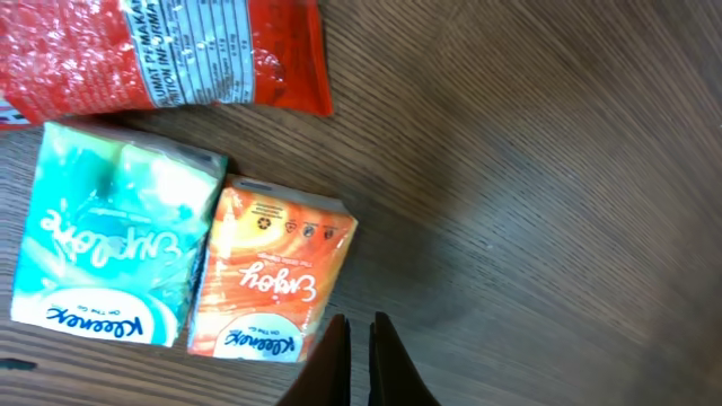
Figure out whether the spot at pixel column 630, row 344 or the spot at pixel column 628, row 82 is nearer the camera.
the spot at pixel column 628, row 82

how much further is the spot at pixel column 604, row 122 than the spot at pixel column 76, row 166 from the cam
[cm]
9.1 centimeters

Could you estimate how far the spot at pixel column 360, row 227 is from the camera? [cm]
18.0 centimeters

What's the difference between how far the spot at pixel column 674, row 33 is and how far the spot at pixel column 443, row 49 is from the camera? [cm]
3.3 centimeters

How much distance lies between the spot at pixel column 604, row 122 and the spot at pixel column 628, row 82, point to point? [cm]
2.3 centimeters

